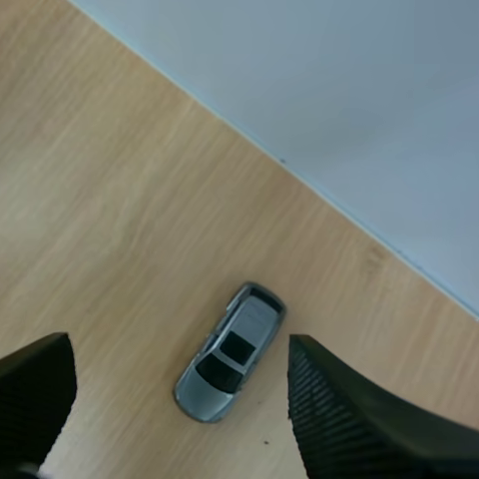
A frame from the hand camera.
Q: Let me know the length of the small grey car at (232, 351). Report lengths in mm. No need to be exact.
A: 65
Q: is the small grey car at (232, 351) thinner than 10 mm across
A: no
